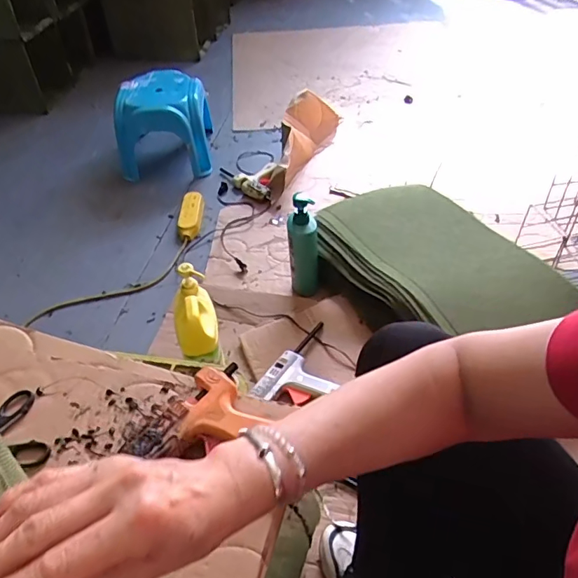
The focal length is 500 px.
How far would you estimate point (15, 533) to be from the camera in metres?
0.230

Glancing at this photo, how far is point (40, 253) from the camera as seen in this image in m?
1.300

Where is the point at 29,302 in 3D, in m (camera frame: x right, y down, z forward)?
(-0.648, 0.033, 1.241)

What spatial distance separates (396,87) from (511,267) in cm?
114.6

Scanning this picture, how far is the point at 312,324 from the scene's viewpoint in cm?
108.4

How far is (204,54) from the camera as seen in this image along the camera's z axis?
2.193m

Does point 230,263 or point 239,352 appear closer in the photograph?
point 239,352

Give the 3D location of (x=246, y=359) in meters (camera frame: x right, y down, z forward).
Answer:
(-0.088, 0.146, 1.035)

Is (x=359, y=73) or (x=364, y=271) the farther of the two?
(x=359, y=73)

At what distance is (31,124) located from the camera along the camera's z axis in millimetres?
1871

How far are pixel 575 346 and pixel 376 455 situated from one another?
151mm

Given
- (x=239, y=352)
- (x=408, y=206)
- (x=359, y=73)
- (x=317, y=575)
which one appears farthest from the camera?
(x=359, y=73)

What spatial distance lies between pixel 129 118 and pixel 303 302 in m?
0.837

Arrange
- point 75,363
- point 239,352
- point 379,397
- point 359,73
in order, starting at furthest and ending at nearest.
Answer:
point 359,73
point 239,352
point 75,363
point 379,397

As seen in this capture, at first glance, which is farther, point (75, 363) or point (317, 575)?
point (317, 575)

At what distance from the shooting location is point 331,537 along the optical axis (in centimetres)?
74.4

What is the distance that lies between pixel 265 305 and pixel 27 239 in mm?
702

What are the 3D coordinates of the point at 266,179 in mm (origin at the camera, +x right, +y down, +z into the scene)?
(-65, -318, 1457)

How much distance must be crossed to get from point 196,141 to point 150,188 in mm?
232

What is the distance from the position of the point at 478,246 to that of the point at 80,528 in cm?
100.7

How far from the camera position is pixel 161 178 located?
4.865 feet

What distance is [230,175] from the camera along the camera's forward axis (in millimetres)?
1560

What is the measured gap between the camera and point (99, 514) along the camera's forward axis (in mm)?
240
